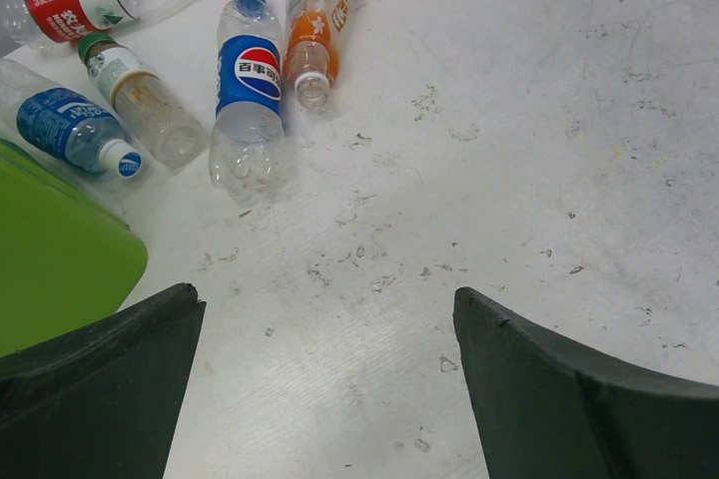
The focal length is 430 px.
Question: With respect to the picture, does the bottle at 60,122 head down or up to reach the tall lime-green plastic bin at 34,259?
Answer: down

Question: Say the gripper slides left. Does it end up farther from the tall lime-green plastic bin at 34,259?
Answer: no

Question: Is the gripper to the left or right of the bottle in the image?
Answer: right

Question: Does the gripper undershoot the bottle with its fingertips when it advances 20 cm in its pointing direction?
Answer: yes

